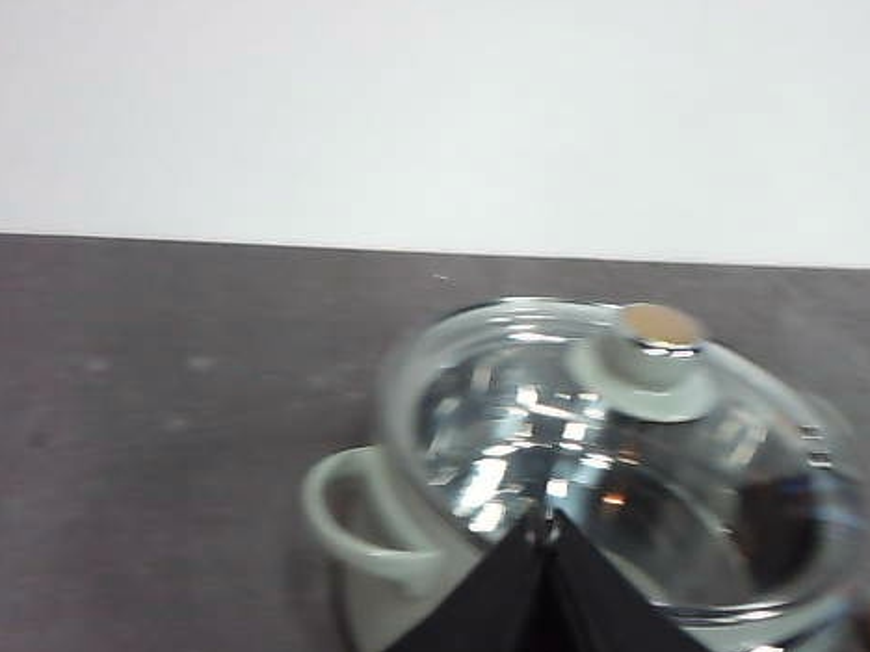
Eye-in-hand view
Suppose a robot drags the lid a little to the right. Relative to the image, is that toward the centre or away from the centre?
away from the centre
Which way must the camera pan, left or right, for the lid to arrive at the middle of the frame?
right
